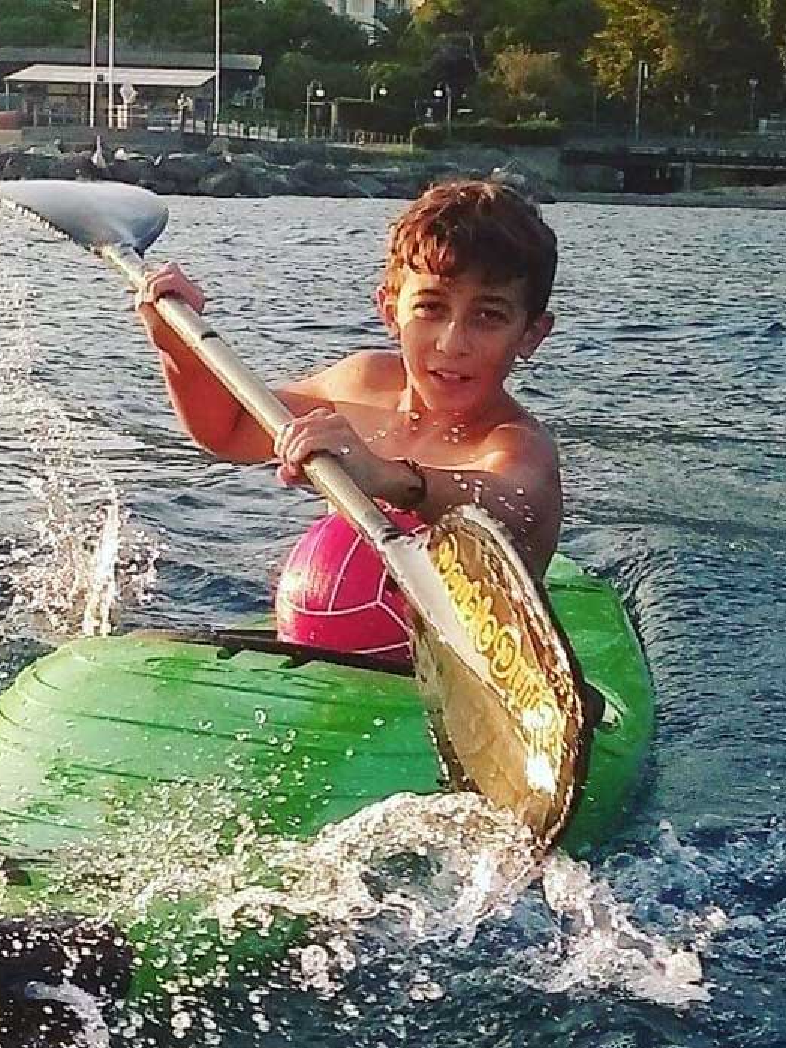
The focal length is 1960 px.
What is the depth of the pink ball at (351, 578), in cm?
392.2
